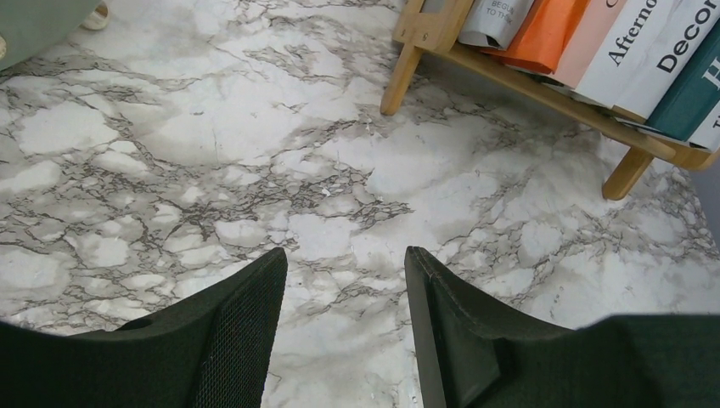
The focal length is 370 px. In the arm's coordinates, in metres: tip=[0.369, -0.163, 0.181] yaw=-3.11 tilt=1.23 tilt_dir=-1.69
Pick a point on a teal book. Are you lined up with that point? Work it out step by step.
Teal book: at (691, 98)
Where the gripper would land if lowered vertically: (271, 294)
Error right in the image ≈ 0.308 m
Error up in the image ≈ 0.156 m
Image right, in the arm's axes = (cos(yaw), sin(yaw)) = (cos(-3.11), sin(-3.11)) = (-1.000, -0.032)
Image up, in the arm's axes = (-sin(yaw), cos(yaw)) = (0.032, -1.000)
Move = error right × image right + error up × image up = 0.308 × (-1.000, -0.032) + 0.156 × (0.032, -1.000) = (-0.303, -0.166) m
Target = tip + move = (0.369, -0.163) + (-0.303, -0.166) = (0.066, -0.329) m
Length of the move = √((-0.303)² + (-0.166)²) = 0.345 m
Lined up (within 0.02 m)? 0.345 ≥ 0.02, so no
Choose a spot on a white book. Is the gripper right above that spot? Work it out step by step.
White book: at (683, 23)
Where the gripper would land if lowered vertically: (271, 294)
Error right in the image ≈ 0.273 m
Error up in the image ≈ 0.200 m
Image right, in the arm's axes = (cos(yaw), sin(yaw)) = (cos(-3.11), sin(-3.11)) = (-1.000, -0.032)
Image up, in the arm's axes = (-sin(yaw), cos(yaw)) = (0.032, -1.000)
Move = error right × image right + error up × image up = 0.273 × (-1.000, -0.032) + 0.200 × (0.032, -1.000) = (-0.267, -0.209) m
Target = tip + move = (0.369, -0.163) + (-0.267, -0.209) = (0.102, -0.372) m
Length of the move = √((-0.267)² + (-0.209)²) = 0.339 m
Lined up (within 0.02 m)? 0.339 ≥ 0.02, so no
